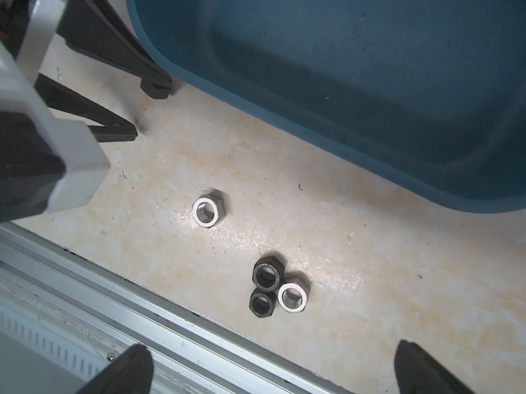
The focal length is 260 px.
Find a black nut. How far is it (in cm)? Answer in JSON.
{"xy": [268, 273], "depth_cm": 21.7}
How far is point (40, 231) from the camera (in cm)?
28.5
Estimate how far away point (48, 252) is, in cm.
28.5
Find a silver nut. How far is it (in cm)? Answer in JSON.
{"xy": [293, 292], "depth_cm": 21.5}
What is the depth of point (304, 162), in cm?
19.7
